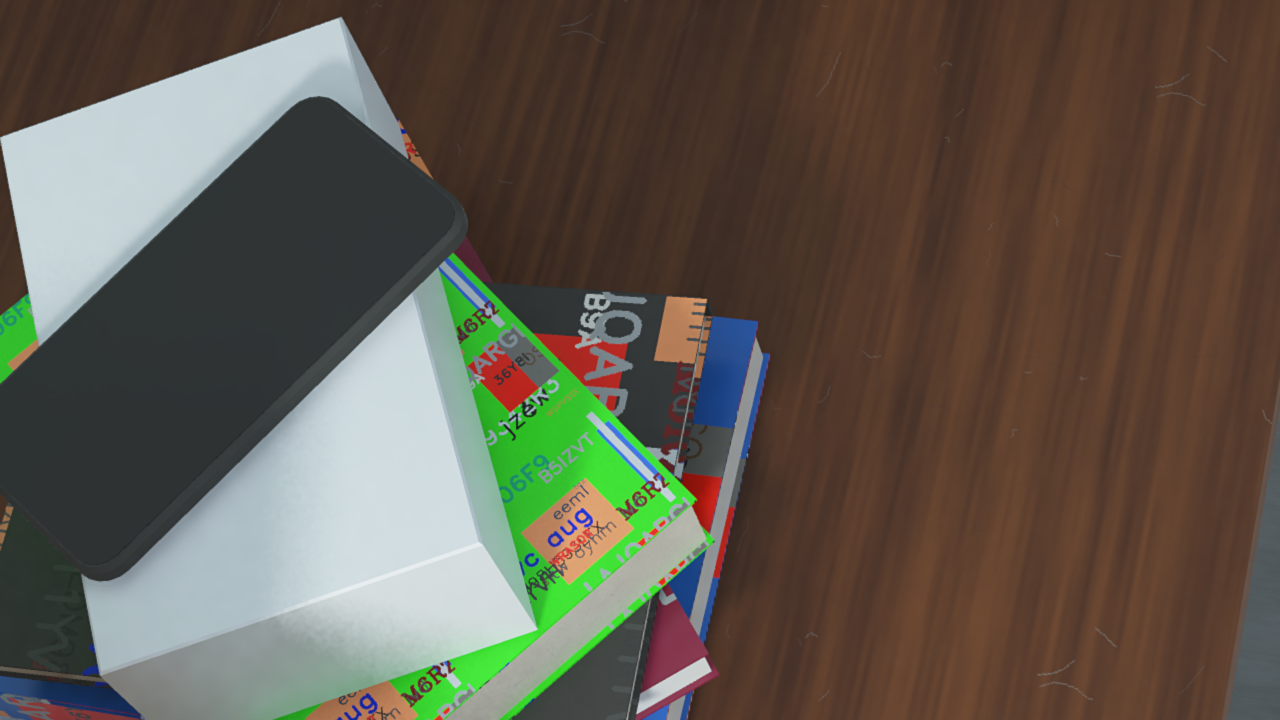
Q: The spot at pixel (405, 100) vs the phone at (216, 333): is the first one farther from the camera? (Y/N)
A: Y.
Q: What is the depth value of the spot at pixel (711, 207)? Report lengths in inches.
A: It's 37.0 in away.
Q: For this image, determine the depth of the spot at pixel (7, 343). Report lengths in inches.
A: That's 34.1 in.
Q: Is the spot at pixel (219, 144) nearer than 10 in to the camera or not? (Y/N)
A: N.
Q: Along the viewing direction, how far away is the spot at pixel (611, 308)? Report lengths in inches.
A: The spot at pixel (611, 308) sits about 34.0 in away.
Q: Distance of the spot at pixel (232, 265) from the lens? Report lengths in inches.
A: Depth: 30.6 in.
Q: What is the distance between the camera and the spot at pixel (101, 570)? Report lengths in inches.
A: Roughly 29.2 in.
